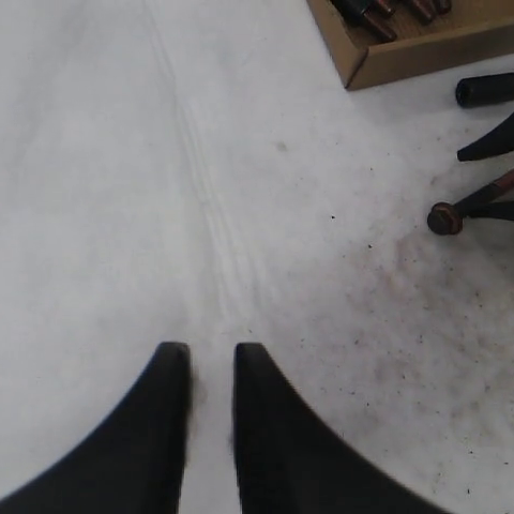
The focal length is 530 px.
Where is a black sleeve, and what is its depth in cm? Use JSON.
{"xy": [487, 88], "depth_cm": 33.0}
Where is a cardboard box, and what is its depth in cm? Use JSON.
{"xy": [435, 59], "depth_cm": 33.7}
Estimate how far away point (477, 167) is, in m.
0.328
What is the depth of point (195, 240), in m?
0.306
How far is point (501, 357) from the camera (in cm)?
28.9
